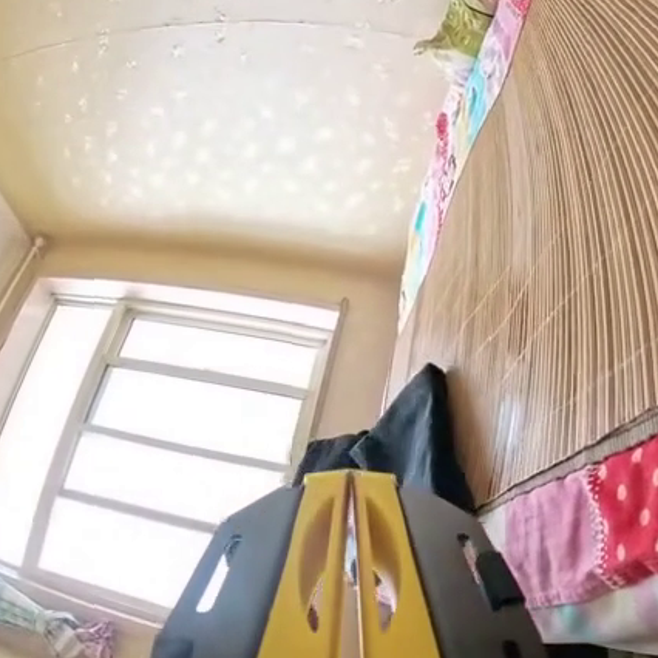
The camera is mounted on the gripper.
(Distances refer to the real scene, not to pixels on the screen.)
Point (x=102, y=440) from point (x=213, y=413), distance? Roughly is fine.
Answer: About 0.6 m.
Tell me the distance from the viewpoint to point (x=331, y=416). Roughly is fine.
Answer: About 2.0 m.
How far is point (x=272, y=257) from me, looking through this camera? Roughly is fine.
Answer: About 2.4 m.
I'd like the distance from the camera to point (x=2, y=288). Roughly is fine.
Answer: About 2.4 m.
